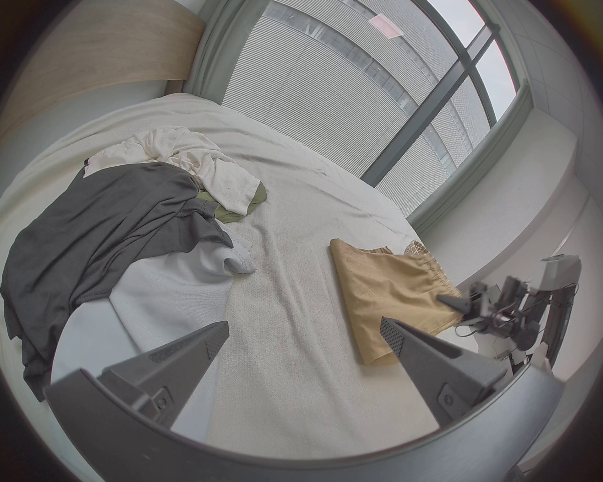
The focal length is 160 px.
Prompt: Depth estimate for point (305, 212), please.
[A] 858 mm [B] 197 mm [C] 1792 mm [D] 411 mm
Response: [D]

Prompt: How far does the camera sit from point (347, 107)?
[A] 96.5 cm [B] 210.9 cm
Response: [A]

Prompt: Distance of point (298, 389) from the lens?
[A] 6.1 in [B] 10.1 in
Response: [A]

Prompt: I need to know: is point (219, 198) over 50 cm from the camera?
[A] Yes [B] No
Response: [B]

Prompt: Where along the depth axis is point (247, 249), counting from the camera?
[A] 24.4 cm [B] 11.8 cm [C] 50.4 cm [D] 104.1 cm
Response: [A]

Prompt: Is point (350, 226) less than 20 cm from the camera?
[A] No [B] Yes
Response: [A]

